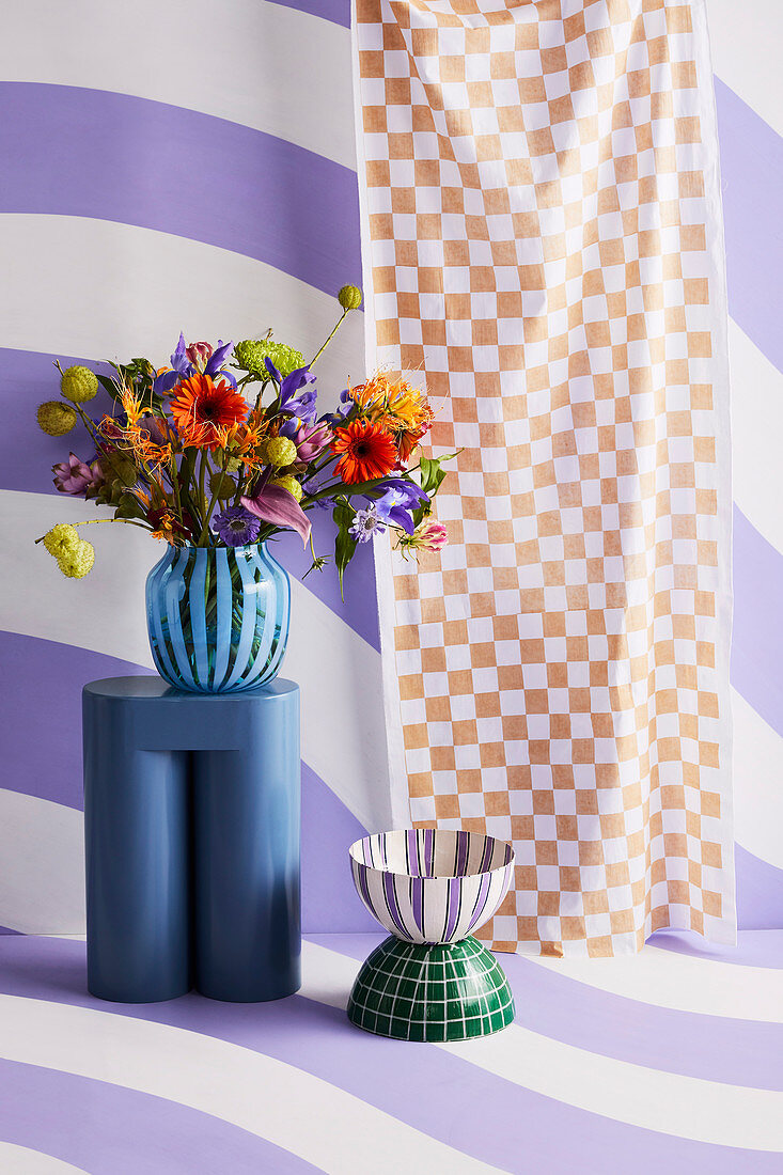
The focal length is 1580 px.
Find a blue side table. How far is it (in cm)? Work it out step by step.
Location: (190, 842)
Opposite edges: (186, 693), (198, 989)
Apparent span = sqrt((198 - 186)**2 + (989 - 693)**2) = 296 px
Real span ~ 41.9 cm
Distance from the camera = focal length * real span / apparent span = 1580 * 41.9 / 296 = 223.7 cm
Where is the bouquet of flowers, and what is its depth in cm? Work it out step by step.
Location: (245, 451)
Opposite edges: (44, 431), (442, 458)
Apparent span = sqrt((442 - 44)**2 + (458 - 431)**2) = 399 px
Real span ~ 56.1 cm
Distance from the camera = focal length * real span / apparent span = 1580 * 56.1 / 399 = 222.2 cm
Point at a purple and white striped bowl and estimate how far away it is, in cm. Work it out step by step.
Location: (432, 881)
Opposite edges: (354, 879), (511, 882)
Apparent span = sqrt((511 - 354)**2 + (882 - 879)**2) = 157 px
Real span ~ 21.1 cm
Distance from the camera = focal length * real span / apparent span = 1580 * 21.1 / 157 = 212.3 cm
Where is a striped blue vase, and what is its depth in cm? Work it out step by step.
Location: (218, 617)
Opposite edges: (209, 692), (225, 548)
Apparent span = sqrt((225 - 209)**2 + (692 - 548)**2) = 145 px
Real span ~ 20.4 cm
Distance from the camera = focal length * real span / apparent span = 1580 * 20.4 / 145 = 222.3 cm
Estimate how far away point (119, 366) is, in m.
2.420
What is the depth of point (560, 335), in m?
2.429
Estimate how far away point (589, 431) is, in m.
2.420
